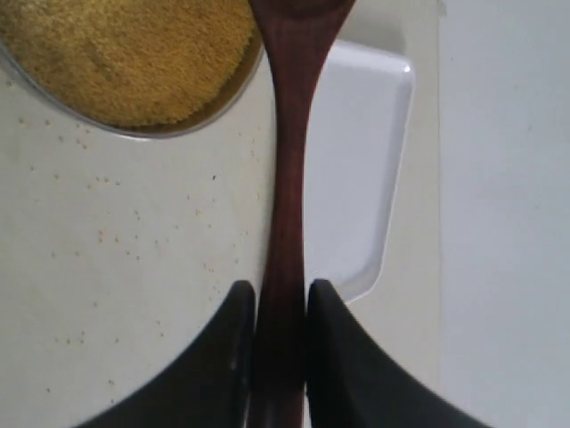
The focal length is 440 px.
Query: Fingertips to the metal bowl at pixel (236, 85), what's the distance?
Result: 14.2 centimeters.
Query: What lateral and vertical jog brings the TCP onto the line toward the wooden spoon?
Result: Right: 0.5 centimeters, then up: 7.2 centimeters.
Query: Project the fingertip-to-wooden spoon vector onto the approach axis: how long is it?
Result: 1.1 centimeters.
